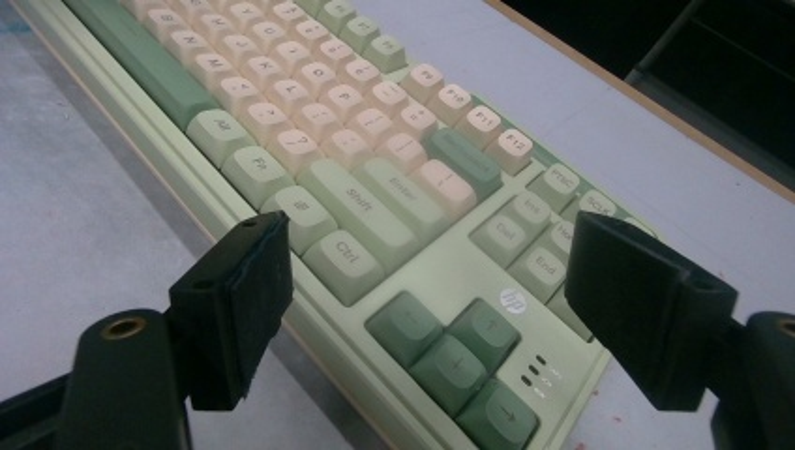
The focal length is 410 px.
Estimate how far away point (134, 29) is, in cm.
17.4
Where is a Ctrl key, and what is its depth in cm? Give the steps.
Position in the image: (344, 254)
Edge pixels: (321, 240), (368, 291)
Span in the image = √((368 − 321)² + (291 − 240)²) = 69 px
Physical span ≈ 2.2 cm
Depth = focal length × physical span / span in the image = 410 × 2.2 / 69 = 13.1 cm
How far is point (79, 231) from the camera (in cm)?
14.0
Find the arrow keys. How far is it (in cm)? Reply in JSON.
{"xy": [454, 360], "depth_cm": 11.9}
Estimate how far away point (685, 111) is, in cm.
141.1
